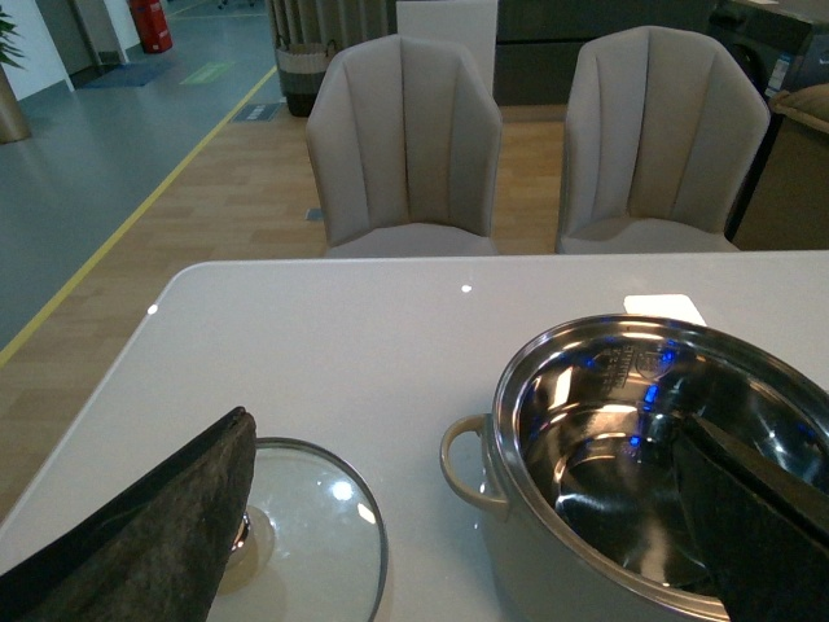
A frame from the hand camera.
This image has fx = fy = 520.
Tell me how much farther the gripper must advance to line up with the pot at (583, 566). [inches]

3.7 inches.

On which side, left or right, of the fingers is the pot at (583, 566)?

Right.

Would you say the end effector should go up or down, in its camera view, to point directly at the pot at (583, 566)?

Down.

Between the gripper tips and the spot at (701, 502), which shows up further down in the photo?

The spot at (701, 502).

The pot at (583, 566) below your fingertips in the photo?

Yes.

